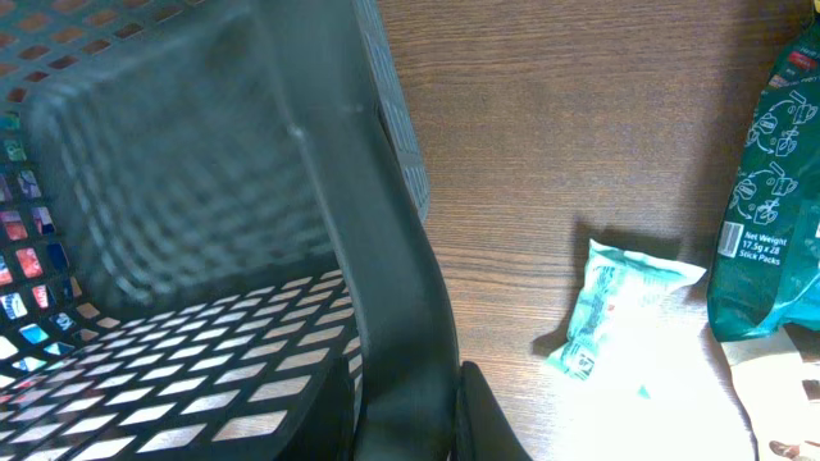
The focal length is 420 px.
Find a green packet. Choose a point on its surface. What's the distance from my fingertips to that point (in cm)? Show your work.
Where the fingertips would meet: at (405, 381), depth ~ 9.5 cm
Green packet: at (631, 279), depth ~ 30.6 cm
Forward = object depth - fingertip depth = 30.6 - 9.5 = 21.1 cm
Right of the fingertips ~ 16.6 cm
Down from the fingertips ~ 0.3 cm
Total distance = sqrt(forward**2 + right**2 + down**2) = sqrt(21.1**2 + 16.6**2 + 0.3**2) = 26.8 cm
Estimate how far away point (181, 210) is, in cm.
38.3
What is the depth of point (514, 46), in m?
0.321
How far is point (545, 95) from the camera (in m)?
0.322
